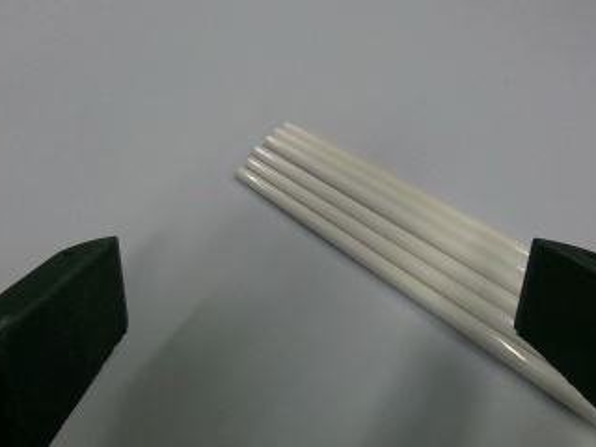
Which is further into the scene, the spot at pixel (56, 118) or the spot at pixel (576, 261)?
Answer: spot at pixel (56, 118)
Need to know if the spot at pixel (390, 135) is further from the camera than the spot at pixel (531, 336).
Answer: yes
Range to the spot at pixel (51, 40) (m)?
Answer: 0.17
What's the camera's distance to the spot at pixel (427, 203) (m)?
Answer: 0.13
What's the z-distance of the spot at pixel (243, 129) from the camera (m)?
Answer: 0.15
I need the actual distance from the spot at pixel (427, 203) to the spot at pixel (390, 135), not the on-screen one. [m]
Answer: 0.03
